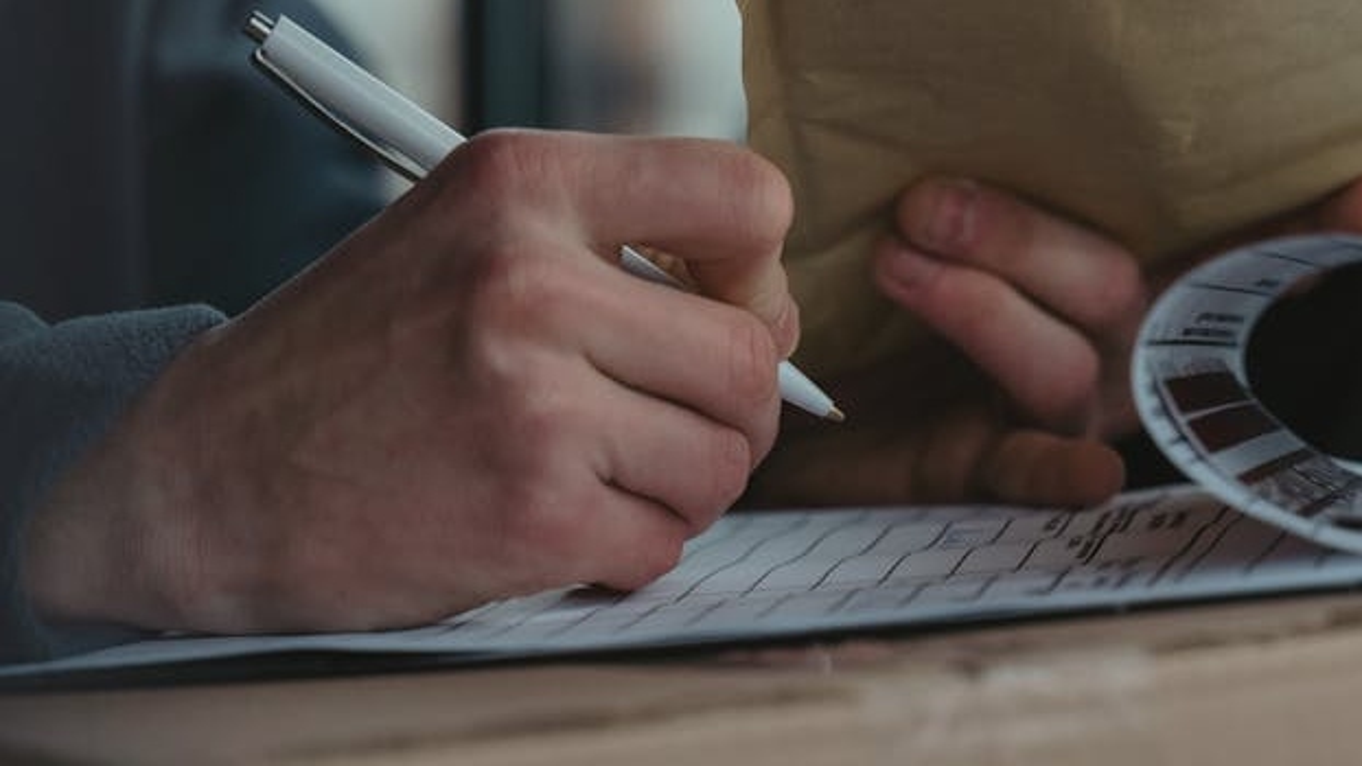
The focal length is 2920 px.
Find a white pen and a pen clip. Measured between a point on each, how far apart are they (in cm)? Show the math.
White pen: at (421, 141), depth ≈ 55.4 cm
Pen clip: at (320, 110), depth ≈ 55.1 cm
Difference in the image plane ≈ 1.9 cm
Depth difference = 55.4 - 55.1 = 0.3 cm
Total distance = √(difference in the image plane² + depth difference²) = √(1.9² + 0.3²) = 1.9 cm
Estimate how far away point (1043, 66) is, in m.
0.581
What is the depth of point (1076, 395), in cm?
71.3
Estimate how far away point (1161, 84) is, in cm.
58.1
